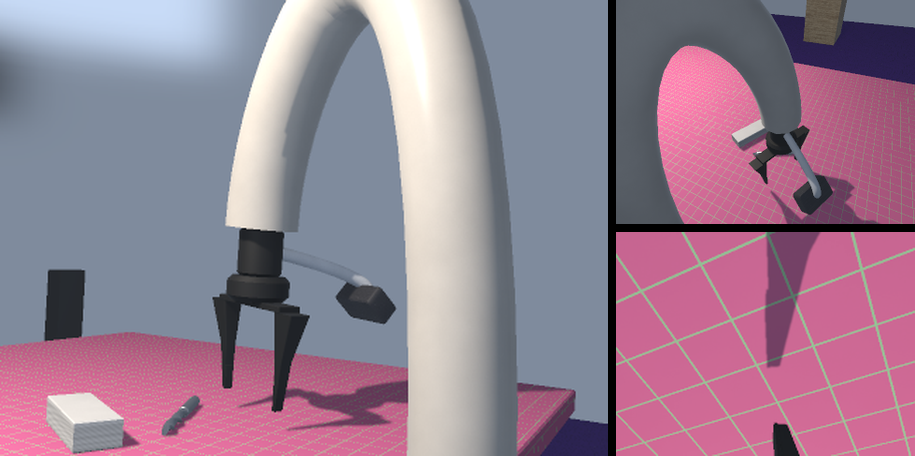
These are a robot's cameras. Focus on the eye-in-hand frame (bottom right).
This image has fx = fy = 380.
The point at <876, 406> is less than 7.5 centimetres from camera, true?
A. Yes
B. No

B

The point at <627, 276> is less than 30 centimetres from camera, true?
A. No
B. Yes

B

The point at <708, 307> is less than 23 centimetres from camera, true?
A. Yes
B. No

A

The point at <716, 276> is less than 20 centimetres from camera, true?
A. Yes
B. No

A

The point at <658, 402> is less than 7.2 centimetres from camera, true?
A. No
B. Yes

A

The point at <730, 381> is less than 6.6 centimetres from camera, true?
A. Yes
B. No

B

